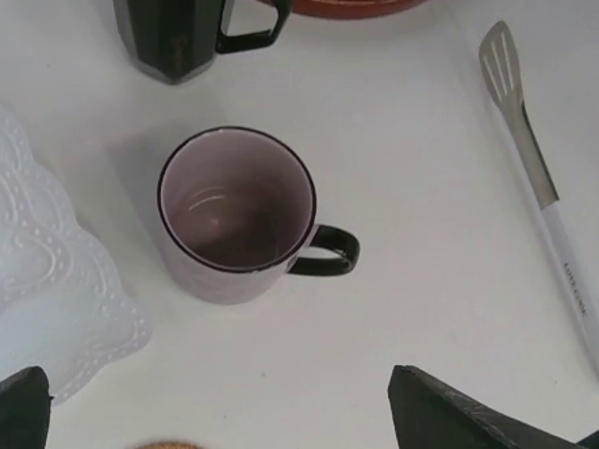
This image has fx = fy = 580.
Suppose the gripper picks items starting from the bottom of the frame and working up. Which of the mauve mug @ (237, 185) or the black mug @ (173, 16) does it pick first?
a) the black mug b) the mauve mug
-> b
To move the black mug @ (173, 16) farther from the middle of the picture, which way would it have to go, right or left?
a) left b) right
-> a
Which way should the black mug @ (173, 16) be pushed to move it toward the middle of the photo, right or left?
a) right b) left
-> a
